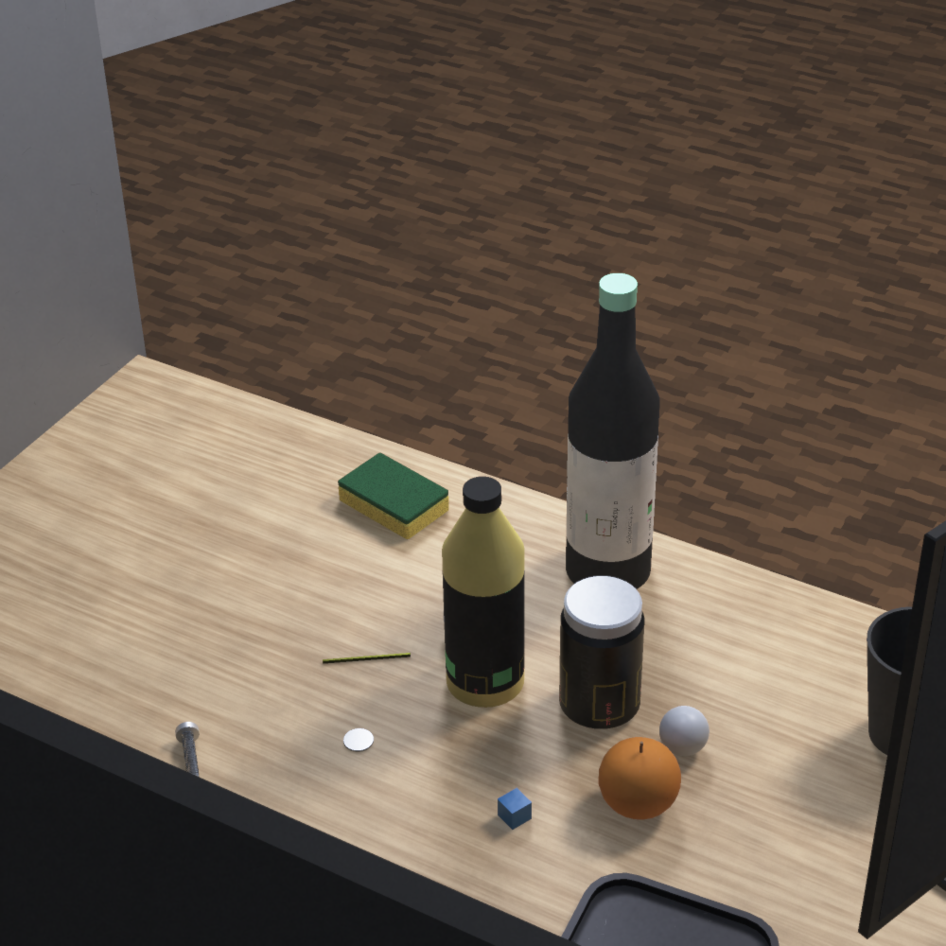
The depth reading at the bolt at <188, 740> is 1.58 m.
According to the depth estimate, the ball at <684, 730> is 1.55 m from the camera.
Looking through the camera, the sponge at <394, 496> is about 1.80 m away.
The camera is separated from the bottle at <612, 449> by 1.62 m.
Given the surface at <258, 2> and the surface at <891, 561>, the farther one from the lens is the surface at <258, 2>.
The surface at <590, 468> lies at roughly 1.64 m from the camera.
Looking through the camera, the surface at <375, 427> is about 3.14 m away.
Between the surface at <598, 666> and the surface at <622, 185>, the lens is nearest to the surface at <598, 666>.
